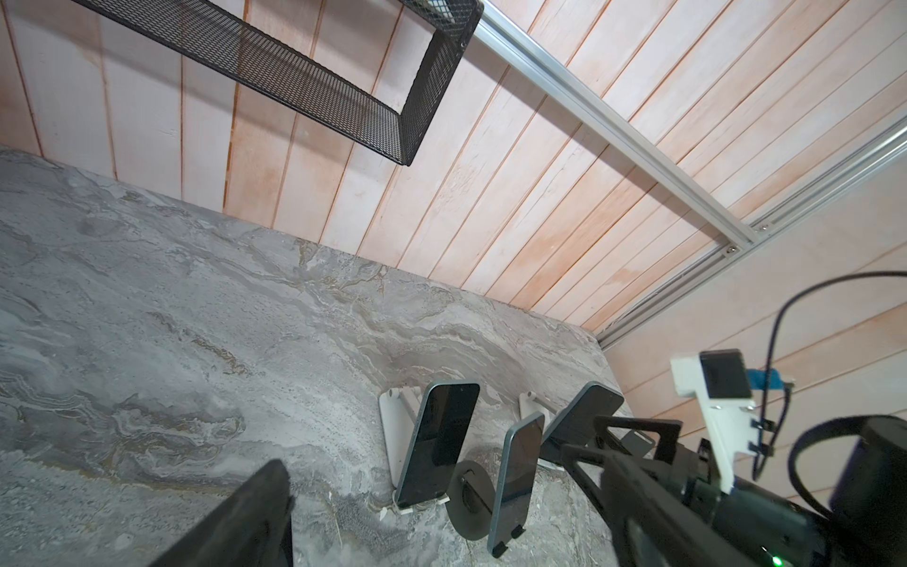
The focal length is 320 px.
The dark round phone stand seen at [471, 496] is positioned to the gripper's right.
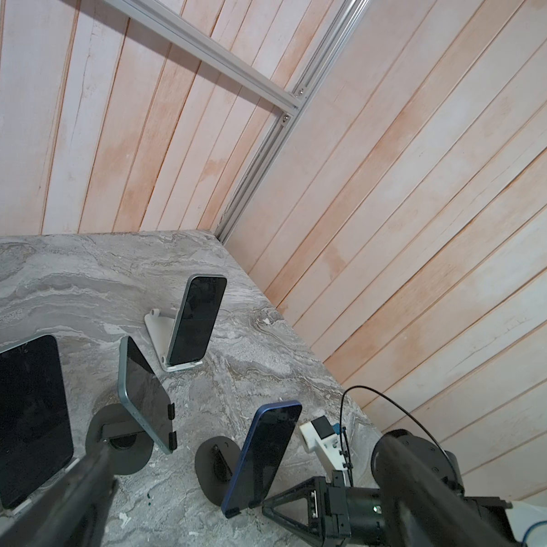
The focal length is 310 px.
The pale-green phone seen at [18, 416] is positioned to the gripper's left.
